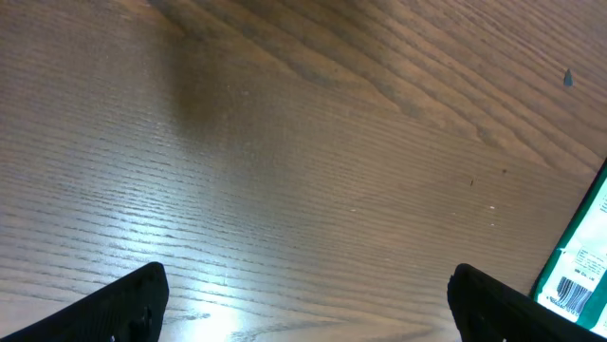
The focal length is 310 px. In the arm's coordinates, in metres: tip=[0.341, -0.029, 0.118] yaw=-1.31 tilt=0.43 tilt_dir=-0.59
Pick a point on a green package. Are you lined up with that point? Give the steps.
Green package: pixel (570, 289)
Where the gripper would land: (244, 188)
Error right in the picture ≈ 0.332 m
Error up in the picture ≈ -0.127 m
Picture right, in the arm's axes = (cos(yaw), sin(yaw)) = (cos(-1.31), sin(-1.31)) = (0.258, -0.966)
Picture up, in the arm's axes = (-sin(yaw), cos(yaw)) = (0.966, 0.258)
Move = error right × picture right + error up × picture up = 0.332 × (0.258, -0.966) + (-0.127) × (0.966, 0.258) = (-0.037, -0.353) m
Target = tip + move = (0.341, -0.029) + (-0.037, -0.353) = (0.304, -0.382) m
Distance to move = √((-0.037)² + (-0.353)²) = 0.355 m
Lined up (within 0.02 m)? 0.355 ≥ 0.02, so no
